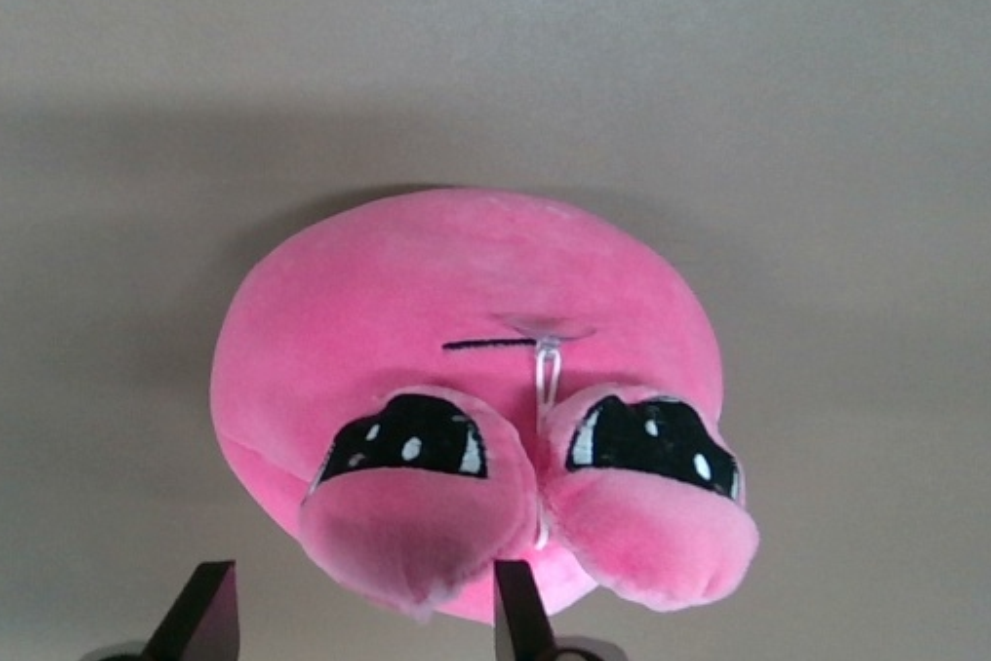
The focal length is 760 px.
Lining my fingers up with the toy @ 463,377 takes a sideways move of 2.4 centimeters to the right.
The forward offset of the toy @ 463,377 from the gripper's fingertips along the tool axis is 4.6 centimeters.
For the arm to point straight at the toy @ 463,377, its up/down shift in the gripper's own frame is 3.9 centimeters up.
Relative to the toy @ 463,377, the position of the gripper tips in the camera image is lower.
